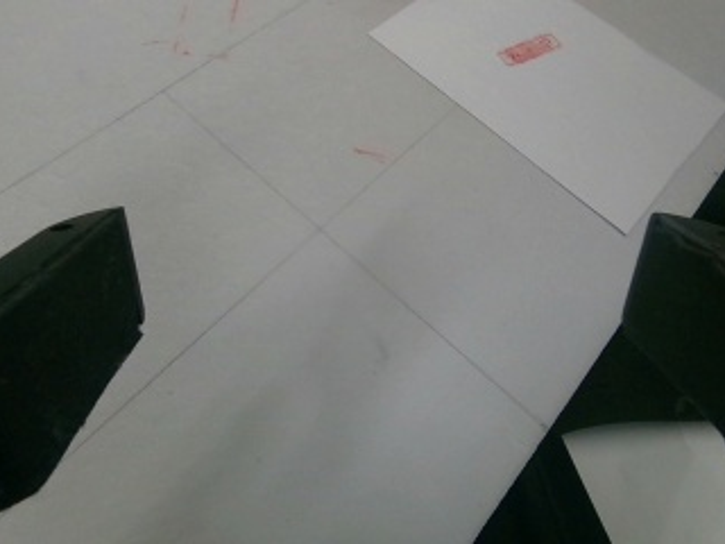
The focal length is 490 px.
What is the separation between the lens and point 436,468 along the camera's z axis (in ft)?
0.521

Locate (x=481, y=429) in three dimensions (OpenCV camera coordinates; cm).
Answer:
(4.0, 5.3, 16.6)

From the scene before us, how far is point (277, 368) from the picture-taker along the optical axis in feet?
0.539

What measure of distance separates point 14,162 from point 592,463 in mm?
251

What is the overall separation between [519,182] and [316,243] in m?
0.092

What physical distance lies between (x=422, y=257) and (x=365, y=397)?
0.190 ft

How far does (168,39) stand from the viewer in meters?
0.216

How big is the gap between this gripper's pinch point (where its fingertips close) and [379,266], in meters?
0.077

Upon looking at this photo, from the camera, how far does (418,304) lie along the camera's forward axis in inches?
7.12

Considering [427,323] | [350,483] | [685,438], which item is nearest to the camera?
[350,483]

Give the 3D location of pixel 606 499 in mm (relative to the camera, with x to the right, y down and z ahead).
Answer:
(92, 86, 187)

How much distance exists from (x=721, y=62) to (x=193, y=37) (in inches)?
10.48

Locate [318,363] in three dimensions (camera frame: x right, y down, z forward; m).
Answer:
(-0.015, 0.031, 0.167)

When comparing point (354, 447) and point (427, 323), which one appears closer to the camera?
point (354, 447)

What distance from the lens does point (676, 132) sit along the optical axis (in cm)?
23.5

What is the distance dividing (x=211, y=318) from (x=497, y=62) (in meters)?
0.179

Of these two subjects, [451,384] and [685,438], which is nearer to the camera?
[451,384]

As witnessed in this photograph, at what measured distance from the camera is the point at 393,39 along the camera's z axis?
0.769ft

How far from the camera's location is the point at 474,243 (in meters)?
0.195

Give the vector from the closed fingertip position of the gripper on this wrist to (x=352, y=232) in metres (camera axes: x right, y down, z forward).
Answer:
(-0.006, -0.011, 0.082)

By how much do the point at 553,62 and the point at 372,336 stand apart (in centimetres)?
16.9

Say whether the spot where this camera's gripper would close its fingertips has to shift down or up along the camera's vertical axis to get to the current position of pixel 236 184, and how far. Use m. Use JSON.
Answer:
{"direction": "up", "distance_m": 0.029}

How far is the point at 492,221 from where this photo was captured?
20.0cm

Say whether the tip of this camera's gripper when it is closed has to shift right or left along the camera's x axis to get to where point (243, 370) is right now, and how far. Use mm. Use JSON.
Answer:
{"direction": "left", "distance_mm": 41}

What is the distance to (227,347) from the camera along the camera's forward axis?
165 mm

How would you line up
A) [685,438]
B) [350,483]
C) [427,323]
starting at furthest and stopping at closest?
[685,438] → [427,323] → [350,483]
